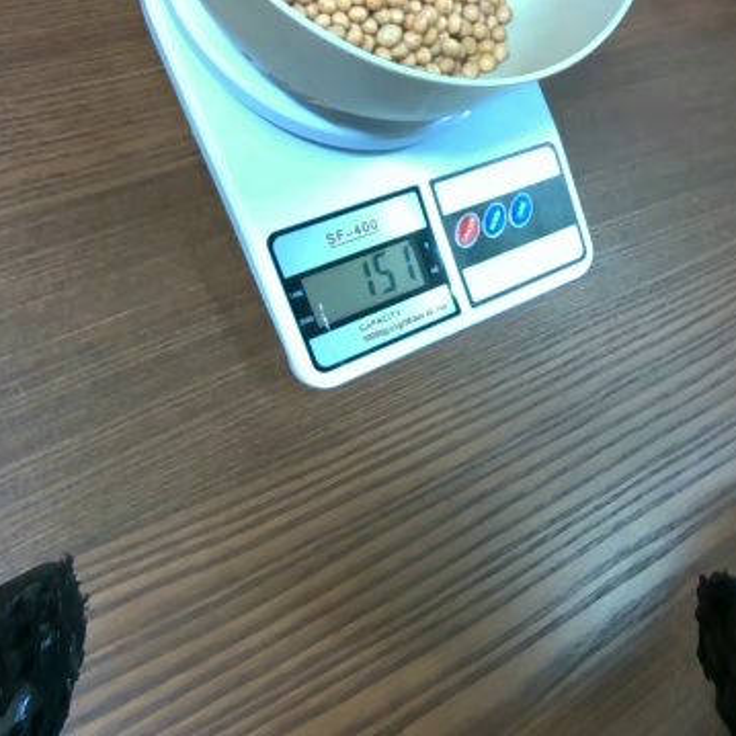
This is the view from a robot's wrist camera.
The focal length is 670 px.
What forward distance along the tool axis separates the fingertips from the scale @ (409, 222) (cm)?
Close to 19.5 cm.

